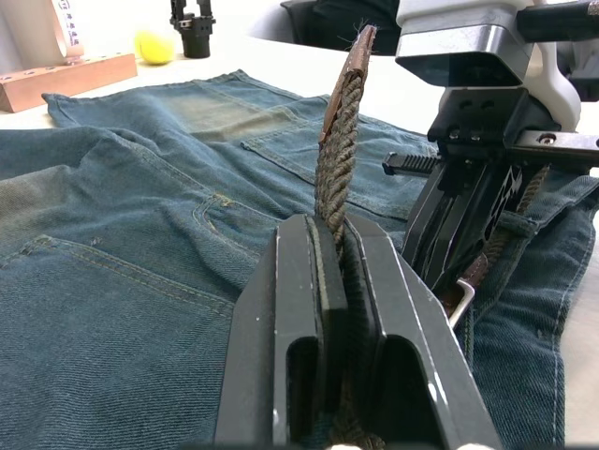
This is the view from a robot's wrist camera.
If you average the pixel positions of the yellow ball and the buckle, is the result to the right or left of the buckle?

left

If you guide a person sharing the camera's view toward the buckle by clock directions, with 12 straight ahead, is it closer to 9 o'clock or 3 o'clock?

3 o'clock

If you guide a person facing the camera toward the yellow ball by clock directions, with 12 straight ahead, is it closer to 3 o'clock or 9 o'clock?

3 o'clock

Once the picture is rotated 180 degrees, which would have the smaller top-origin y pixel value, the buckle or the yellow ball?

the buckle

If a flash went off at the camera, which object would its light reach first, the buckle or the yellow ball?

the buckle

